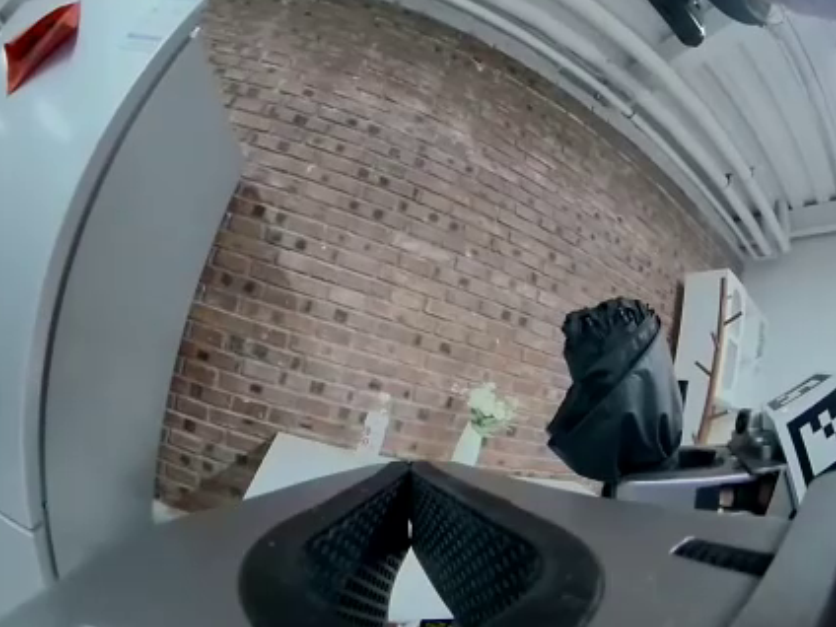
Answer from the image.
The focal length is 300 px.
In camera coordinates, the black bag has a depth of 7.1 in.
